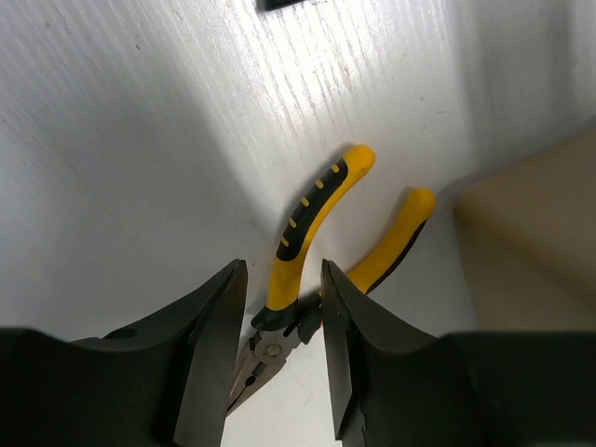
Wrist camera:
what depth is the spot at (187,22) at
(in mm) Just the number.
123
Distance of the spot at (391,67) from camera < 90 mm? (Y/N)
N
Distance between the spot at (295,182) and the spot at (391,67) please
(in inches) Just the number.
2.4
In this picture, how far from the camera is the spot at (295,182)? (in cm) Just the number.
15.7
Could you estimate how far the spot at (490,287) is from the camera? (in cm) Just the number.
17.2
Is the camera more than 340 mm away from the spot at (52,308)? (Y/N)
N
